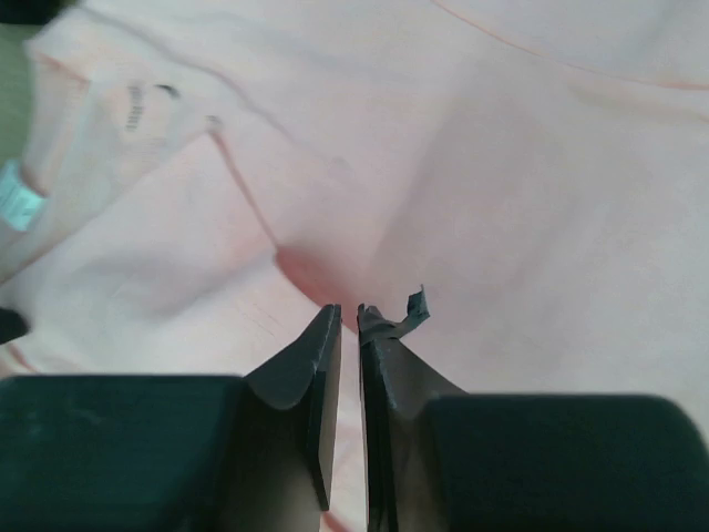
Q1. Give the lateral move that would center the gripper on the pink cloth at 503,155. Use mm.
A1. Measured left/right from the fingertips, the pink cloth at 503,155 sits 65mm right.

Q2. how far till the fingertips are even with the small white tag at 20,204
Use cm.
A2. Projected onto the approach axis, the distance from the fingertips to the small white tag at 20,204 comes to 9.9cm.

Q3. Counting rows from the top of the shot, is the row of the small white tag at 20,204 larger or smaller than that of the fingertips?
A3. The row number is smaller for the small white tag at 20,204.

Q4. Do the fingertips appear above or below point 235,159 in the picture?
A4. In the picture, the fingertips are below point 235,159.

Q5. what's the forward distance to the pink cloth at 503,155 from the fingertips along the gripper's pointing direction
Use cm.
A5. To be level with the pink cloth at 503,155, the gripper must still advance 7.1cm.

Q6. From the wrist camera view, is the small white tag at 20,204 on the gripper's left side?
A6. yes

